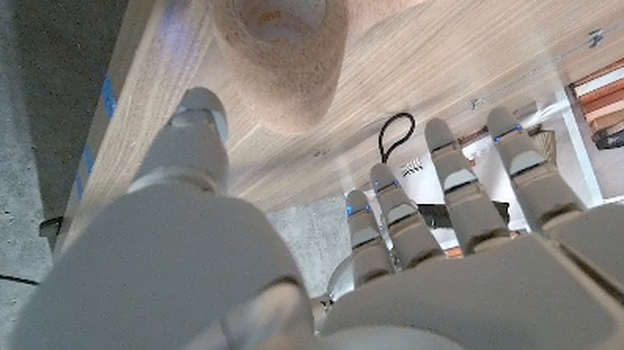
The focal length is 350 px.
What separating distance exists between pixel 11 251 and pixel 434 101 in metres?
0.755

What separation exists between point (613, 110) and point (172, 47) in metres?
0.739

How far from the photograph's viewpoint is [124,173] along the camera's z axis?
0.341m

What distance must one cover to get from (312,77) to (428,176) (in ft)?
2.807

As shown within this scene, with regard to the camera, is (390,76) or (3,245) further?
(3,245)

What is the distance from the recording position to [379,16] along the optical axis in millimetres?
202

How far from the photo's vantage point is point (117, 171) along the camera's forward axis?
33.1 cm

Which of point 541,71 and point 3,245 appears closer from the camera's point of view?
point 541,71

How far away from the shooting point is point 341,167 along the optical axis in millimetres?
660

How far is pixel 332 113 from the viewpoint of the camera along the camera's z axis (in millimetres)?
352

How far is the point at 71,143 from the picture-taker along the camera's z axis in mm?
774

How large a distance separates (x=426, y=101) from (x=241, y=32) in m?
0.338

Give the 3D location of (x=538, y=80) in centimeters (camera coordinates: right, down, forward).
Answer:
(35.8, -13.7, 50.2)

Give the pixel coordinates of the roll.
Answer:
[274,14]

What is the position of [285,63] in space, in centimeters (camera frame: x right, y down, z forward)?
(-0.9, -3.6, 12.7)

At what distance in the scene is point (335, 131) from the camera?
0.418 m

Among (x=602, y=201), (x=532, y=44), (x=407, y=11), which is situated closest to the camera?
(x=407, y=11)

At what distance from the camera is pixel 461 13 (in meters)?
0.230
